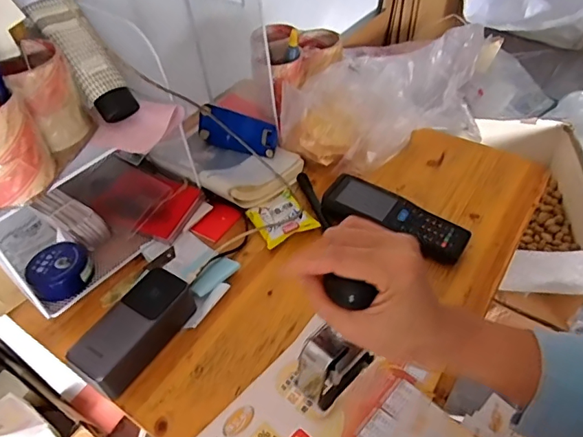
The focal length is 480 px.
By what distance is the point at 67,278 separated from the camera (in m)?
0.548

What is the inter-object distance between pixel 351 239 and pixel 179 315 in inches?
11.20

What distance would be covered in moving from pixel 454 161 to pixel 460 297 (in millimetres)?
238

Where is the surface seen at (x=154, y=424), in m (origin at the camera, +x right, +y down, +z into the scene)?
(-0.130, 0.196, 0.451)

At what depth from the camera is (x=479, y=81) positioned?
45.63 inches

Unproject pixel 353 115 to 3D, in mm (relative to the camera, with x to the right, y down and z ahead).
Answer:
(89, -148, 682)

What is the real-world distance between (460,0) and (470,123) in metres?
1.183

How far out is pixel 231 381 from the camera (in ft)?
1.580

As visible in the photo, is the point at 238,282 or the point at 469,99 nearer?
the point at 238,282

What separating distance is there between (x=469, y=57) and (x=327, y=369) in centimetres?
51.6

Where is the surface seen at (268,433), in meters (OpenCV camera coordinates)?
(-0.021, 0.198, 0.438)

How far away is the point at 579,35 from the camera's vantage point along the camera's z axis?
68.97 inches

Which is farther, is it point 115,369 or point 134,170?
point 134,170

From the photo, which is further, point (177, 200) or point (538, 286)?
point (538, 286)

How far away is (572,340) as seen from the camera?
13.35 inches

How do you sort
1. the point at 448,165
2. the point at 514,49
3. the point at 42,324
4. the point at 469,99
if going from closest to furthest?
the point at 42,324
the point at 448,165
the point at 469,99
the point at 514,49

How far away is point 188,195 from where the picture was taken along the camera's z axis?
2.027ft

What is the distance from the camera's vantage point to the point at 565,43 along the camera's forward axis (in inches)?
70.15

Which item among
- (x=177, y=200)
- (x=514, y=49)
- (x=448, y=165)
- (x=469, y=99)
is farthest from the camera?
(x=514, y=49)

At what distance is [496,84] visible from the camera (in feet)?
3.834

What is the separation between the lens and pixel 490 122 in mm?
969

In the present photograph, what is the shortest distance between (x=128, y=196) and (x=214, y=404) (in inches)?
12.35

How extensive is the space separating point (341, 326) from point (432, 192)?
381 millimetres
